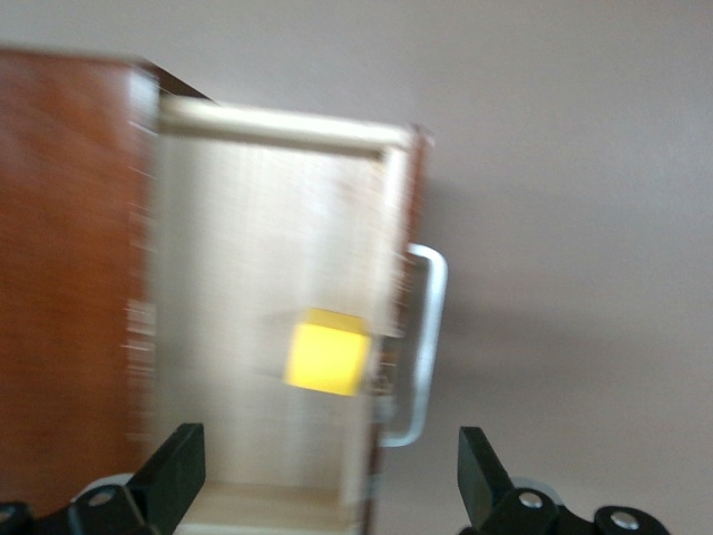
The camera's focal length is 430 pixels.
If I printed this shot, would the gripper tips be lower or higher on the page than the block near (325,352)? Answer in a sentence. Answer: The gripper tips are lower in the shot.
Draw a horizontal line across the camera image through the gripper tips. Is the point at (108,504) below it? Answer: Yes.
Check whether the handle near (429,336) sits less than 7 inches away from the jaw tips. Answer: No
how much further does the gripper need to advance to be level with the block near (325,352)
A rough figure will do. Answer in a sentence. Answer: Counting only the direction the gripper points, the block near (325,352) is ahead of the jaw tips by 6 inches.
